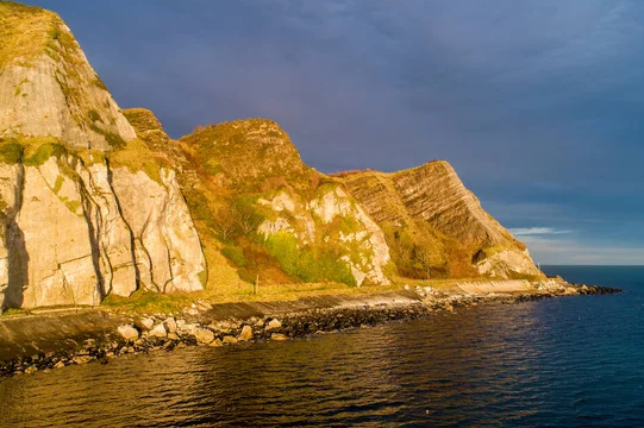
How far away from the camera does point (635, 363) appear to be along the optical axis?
39.4 meters

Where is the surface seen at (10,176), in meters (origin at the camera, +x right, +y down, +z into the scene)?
(-31.88, -3.85, 45.66)

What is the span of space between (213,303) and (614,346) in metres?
48.5

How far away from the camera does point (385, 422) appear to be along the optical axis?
80.4ft

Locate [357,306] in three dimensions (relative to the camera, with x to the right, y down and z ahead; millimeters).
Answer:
(6119, 15697, 74890)

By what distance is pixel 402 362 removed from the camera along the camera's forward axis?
127 ft

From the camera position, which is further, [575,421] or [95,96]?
[95,96]

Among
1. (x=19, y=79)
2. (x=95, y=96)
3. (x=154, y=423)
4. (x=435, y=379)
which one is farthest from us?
(x=95, y=96)

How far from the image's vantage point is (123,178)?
6207cm

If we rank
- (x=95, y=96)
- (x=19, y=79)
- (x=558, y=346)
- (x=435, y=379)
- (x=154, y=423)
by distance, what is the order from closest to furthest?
1. (x=154, y=423)
2. (x=435, y=379)
3. (x=558, y=346)
4. (x=19, y=79)
5. (x=95, y=96)

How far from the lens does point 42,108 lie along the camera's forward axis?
190 ft

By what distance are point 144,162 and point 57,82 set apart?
1575 cm

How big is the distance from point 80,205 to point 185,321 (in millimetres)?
17987

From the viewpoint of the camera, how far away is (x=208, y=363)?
37.2 meters

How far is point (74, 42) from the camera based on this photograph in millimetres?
72463

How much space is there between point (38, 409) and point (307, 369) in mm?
18069

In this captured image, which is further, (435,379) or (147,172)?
(147,172)

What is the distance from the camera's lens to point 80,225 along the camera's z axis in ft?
164

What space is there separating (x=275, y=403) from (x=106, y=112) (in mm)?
59827

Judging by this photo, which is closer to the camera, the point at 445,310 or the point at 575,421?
the point at 575,421

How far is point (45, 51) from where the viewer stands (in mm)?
63659

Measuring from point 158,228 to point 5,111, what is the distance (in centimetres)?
2369

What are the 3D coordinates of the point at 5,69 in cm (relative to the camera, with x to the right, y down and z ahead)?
(-4281, -1959, 6010)
